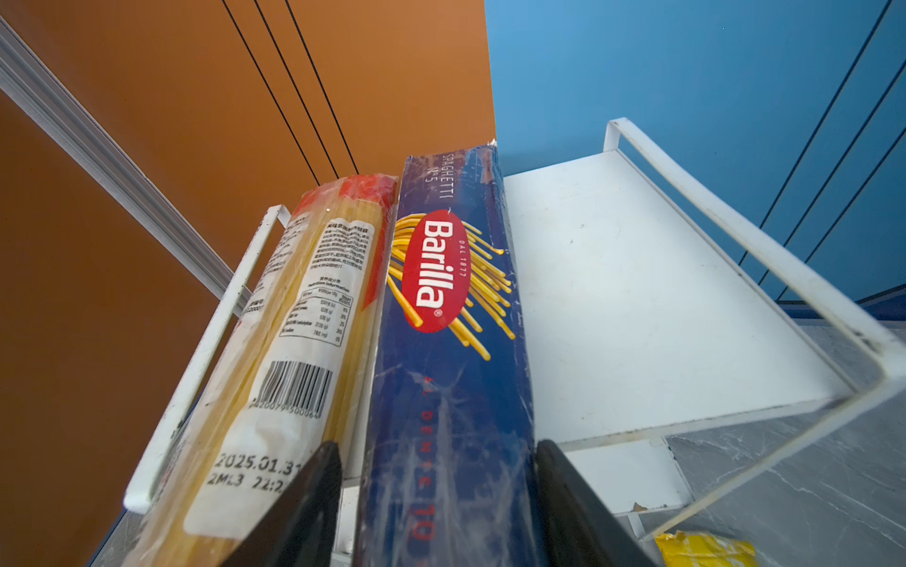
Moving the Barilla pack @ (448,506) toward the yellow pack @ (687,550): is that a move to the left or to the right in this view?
right
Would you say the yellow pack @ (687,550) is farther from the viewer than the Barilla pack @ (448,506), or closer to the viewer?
farther
